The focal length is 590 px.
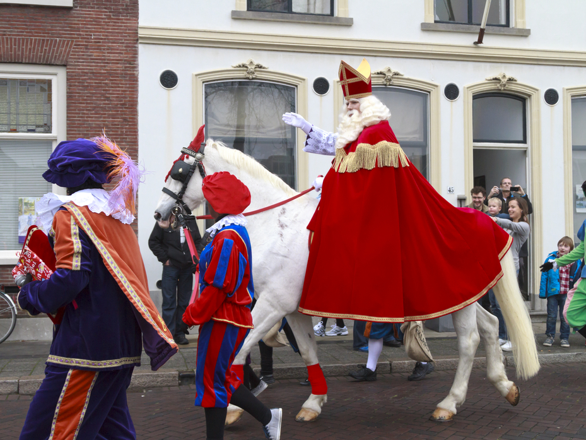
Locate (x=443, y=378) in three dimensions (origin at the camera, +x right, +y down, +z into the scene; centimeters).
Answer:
(166, 174, 650)

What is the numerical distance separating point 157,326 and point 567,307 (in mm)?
4881

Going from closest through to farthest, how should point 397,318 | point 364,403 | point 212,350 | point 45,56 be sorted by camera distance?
point 212,350 → point 397,318 → point 364,403 → point 45,56

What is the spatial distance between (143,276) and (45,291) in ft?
1.93

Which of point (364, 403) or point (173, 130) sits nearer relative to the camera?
point (364, 403)

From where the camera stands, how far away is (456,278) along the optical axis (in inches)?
189

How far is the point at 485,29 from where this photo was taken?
10465mm

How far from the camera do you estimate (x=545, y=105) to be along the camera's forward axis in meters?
10.9

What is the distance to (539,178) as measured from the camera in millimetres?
10777

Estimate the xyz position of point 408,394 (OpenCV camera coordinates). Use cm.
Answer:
(111, 168, 570)

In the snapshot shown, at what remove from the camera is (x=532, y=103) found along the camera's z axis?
10832 millimetres

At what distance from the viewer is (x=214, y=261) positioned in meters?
3.49

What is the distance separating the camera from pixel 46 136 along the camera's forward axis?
934 centimetres

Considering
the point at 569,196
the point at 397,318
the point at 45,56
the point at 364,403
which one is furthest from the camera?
the point at 569,196

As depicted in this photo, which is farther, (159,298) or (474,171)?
(474,171)

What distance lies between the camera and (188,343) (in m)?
8.29

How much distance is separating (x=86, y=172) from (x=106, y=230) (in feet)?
0.99

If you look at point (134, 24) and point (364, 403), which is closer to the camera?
point (364, 403)

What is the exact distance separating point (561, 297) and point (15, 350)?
7576 mm

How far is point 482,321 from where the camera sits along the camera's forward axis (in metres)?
5.19

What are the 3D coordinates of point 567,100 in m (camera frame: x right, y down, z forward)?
(5.07, -2.20, 10.90)

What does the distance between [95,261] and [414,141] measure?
856cm

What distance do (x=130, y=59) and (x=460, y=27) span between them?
571 centimetres
